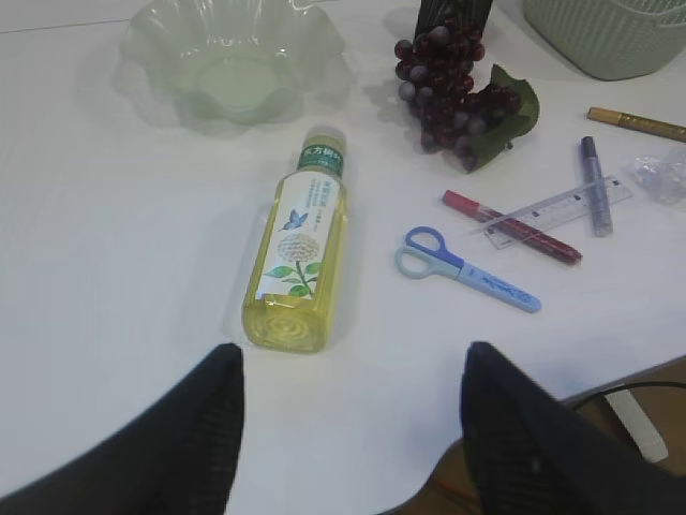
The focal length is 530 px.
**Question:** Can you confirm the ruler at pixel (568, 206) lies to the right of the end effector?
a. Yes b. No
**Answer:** a. Yes

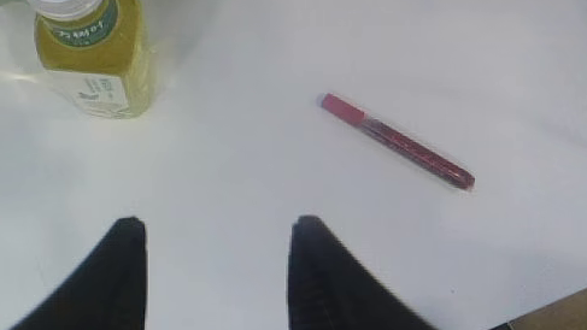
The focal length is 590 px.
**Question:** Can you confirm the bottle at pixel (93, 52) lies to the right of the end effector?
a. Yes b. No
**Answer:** b. No

